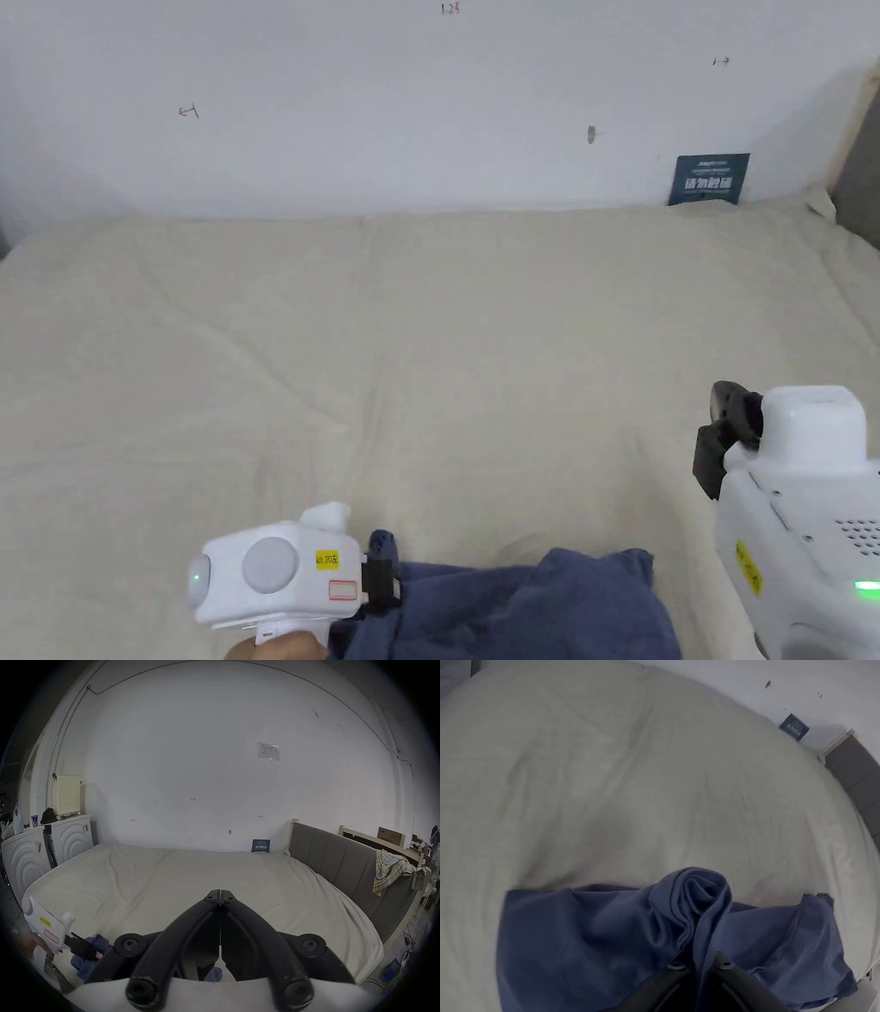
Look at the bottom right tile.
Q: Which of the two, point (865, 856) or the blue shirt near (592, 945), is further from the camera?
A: point (865, 856)
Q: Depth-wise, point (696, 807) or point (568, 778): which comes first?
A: point (568, 778)
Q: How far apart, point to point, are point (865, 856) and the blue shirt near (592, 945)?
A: approx. 864mm
